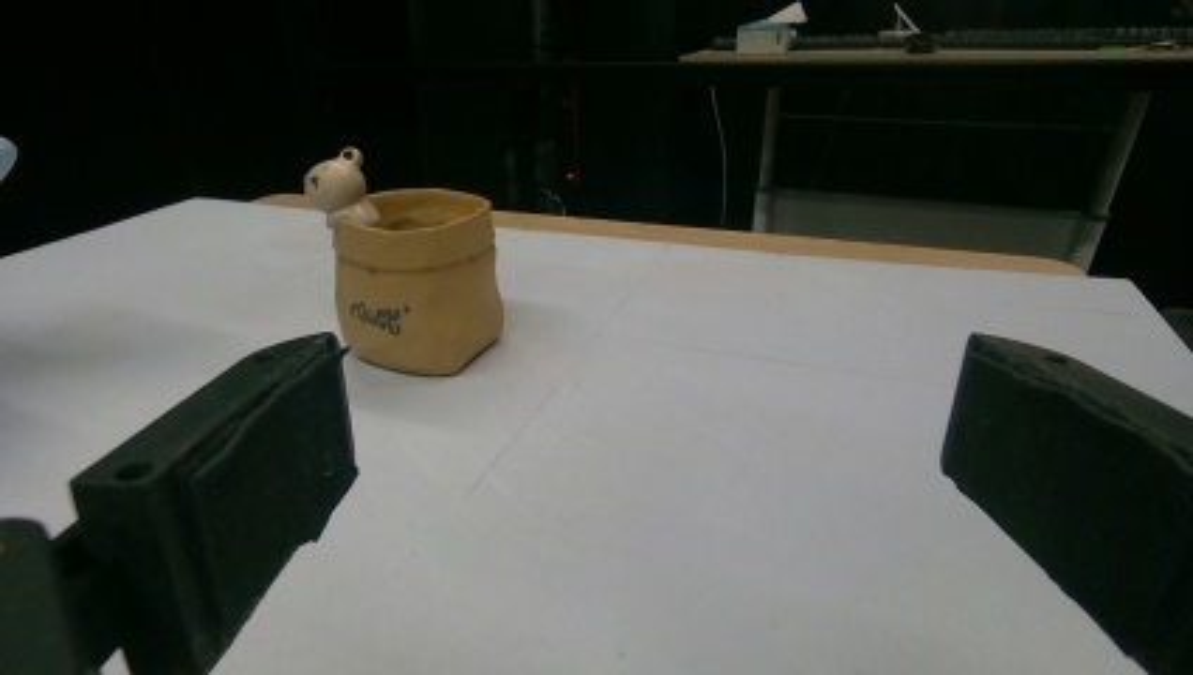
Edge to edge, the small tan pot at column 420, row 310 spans 3.1 inches.
